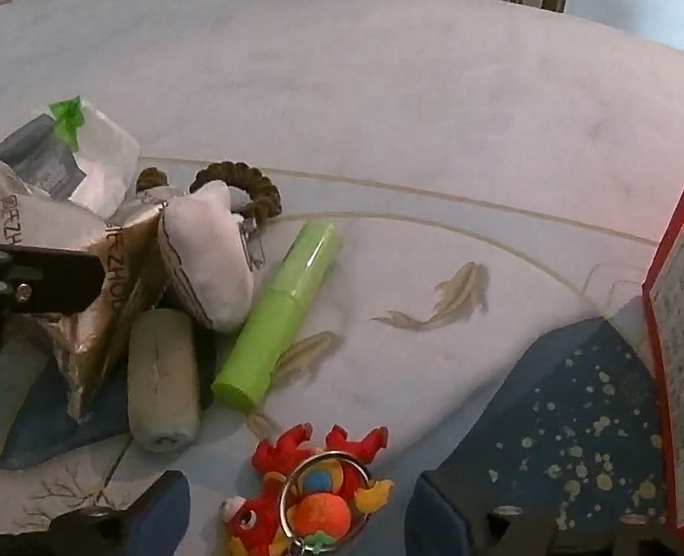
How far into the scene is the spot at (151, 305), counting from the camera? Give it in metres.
about 0.198 metres
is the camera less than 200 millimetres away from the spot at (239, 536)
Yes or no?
yes
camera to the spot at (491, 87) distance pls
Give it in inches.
about 13.3 inches
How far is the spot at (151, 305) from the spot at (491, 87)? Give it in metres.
about 0.252 metres
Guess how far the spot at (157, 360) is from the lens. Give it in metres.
about 0.181 metres
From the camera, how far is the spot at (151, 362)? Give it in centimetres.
about 18.0 centimetres
